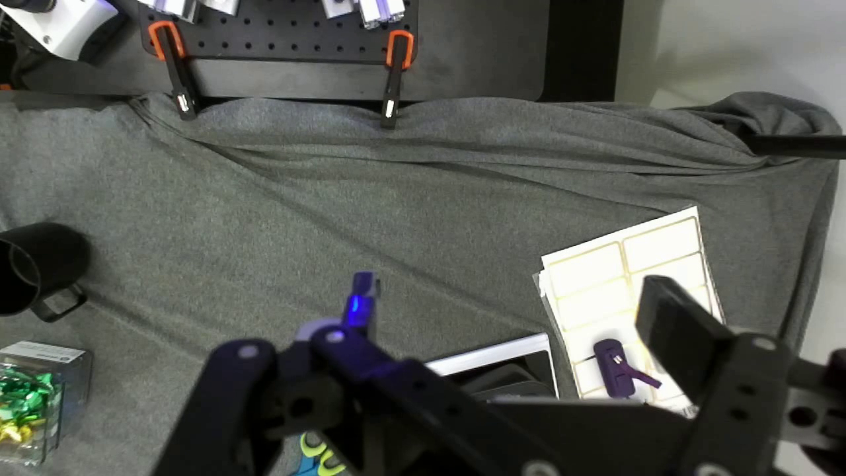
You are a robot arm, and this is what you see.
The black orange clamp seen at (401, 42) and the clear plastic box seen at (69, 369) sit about 0.54 m from each other.
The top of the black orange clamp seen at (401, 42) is 0.04 m above the table.
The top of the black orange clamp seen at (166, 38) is 0.03 m above the table.
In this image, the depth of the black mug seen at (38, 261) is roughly 0.50 m.
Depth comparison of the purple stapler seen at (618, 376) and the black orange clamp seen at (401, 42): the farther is the purple stapler.
